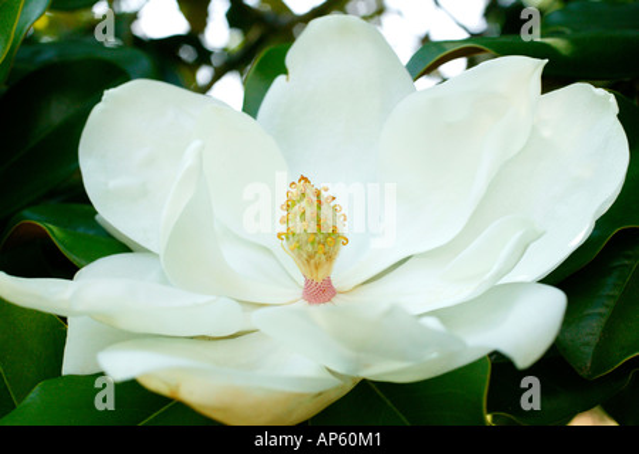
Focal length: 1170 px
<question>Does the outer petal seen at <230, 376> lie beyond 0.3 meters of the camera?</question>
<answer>Yes</answer>
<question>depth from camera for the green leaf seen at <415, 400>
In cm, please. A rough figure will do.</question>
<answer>43 centimeters</answer>
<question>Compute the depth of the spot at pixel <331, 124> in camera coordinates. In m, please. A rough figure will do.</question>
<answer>0.53 meters</answer>
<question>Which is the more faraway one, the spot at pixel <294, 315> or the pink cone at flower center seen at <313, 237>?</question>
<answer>The pink cone at flower center seen at <313, 237></answer>
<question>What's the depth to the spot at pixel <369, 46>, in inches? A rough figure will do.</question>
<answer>21 inches</answer>
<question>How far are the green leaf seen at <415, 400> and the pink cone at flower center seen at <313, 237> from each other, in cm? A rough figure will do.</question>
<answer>9 centimeters</answer>
